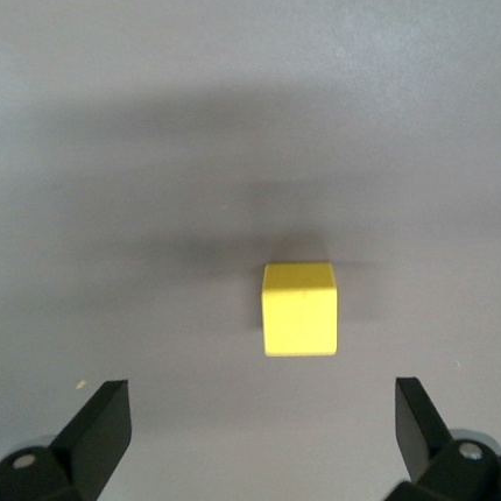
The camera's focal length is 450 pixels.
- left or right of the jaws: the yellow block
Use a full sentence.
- To center on the yellow block, the arm must translate right.
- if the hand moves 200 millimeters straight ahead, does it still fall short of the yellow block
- No.
